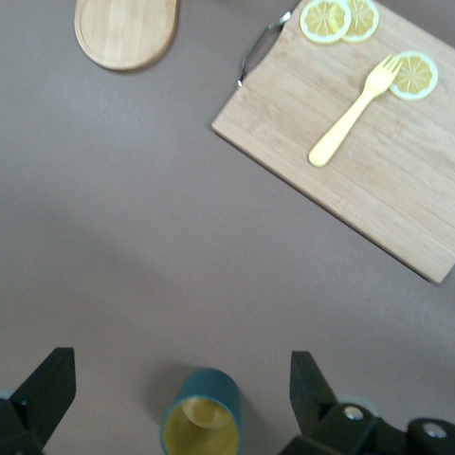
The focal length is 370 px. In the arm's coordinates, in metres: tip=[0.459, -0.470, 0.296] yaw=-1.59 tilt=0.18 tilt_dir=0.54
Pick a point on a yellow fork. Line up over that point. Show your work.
Yellow fork: pixel (381, 76)
Going straight down, the gripper lands at: (222, 296)
Offset right in the picture ≈ 0.194 m
Offset up in the picture ≈ 0.258 m
Picture right, in the arm's axes = (cos(yaw), sin(yaw)) = (cos(-1.59), sin(-1.59)) = (-0.019, -1.000)
Picture up, in the arm's axes = (-sin(yaw), cos(yaw)) = (1.000, -0.019)
Move = offset right × picture right + offset up × picture up = 0.194 × (-0.019, -1.000) + 0.258 × (1.000, -0.019) = (0.254, -0.199) m
New position = tip + move = (0.459, -0.470) + (0.254, -0.199) = (0.713, -0.669) m
Distance to move = √(0.254² + (-0.199)²) = 0.323 m
Lined up to begin with (within 0.02 m)? 0.323 ≥ 0.02, so no
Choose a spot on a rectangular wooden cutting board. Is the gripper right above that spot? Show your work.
Rectangular wooden cutting board: pixel (415, 179)
Going straight down, the gripper lands at: (222, 296)
Offset right in the picture ≈ 0.230 m
Offset up in the picture ≈ 0.136 m
Picture right, in the arm's axes = (cos(yaw), sin(yaw)) = (cos(-1.59), sin(-1.59)) = (-0.019, -1.000)
Picture up, in the arm's axes = (-sin(yaw), cos(yaw)) = (1.000, -0.019)
Move = offset right × picture right + offset up × picture up = 0.230 × (-0.019, -1.000) + 0.136 × (1.000, -0.019) = (0.132, -0.233) m
New position = tip + move = (0.459, -0.470) + (0.132, -0.233) = (0.591, -0.703) m
Distance to move = √(0.132² + (-0.233)²) = 0.268 m
Lined up (within 0.02 m)? 0.268 ≥ 0.02, so no
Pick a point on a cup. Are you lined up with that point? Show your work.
Cup: pixel (202, 421)
Going straight down, the gripper lands at: (222, 296)
Offset right in the picture ≈ -0.028 m
Offset up in the picture ≈ -0.155 m
Picture right, in the arm's axes = (cos(yaw), sin(yaw)) = (cos(-1.59), sin(-1.59)) = (-0.019, -1.000)
Picture up, in the arm's axes = (-sin(yaw), cos(yaw)) = (1.000, -0.019)
Move = offset right × picture right + offset up × picture up = -0.028 × (-0.019, -1.000) + (-0.155) × (1.000, -0.019) = (-0.154, 0.031) m
New position = tip + move = (0.459, -0.470) + (-0.154, 0.031) = (0.305, -0.439) m
Distance to move = √((-0.154)² + 0.031²) = 0.157 m
Lined up (within 0.02 m)? 0.157 ≥ 0.02, so no
